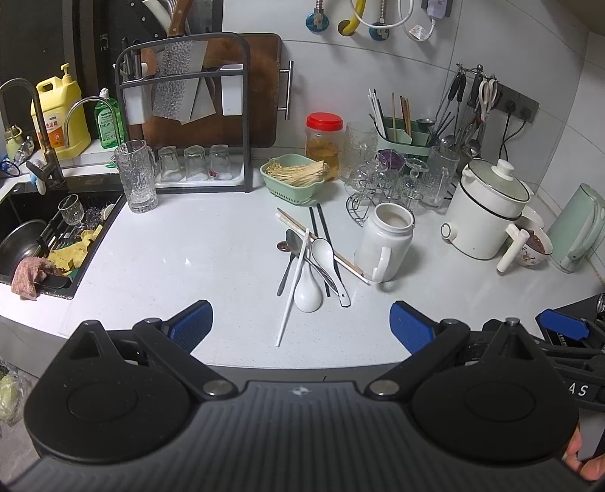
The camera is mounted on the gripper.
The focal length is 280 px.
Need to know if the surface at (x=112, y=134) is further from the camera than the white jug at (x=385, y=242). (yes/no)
yes
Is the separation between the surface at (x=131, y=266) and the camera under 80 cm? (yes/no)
yes
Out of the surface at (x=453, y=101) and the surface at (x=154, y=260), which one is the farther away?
surface at (x=453, y=101)
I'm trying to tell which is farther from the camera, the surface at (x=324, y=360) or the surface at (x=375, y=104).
surface at (x=375, y=104)
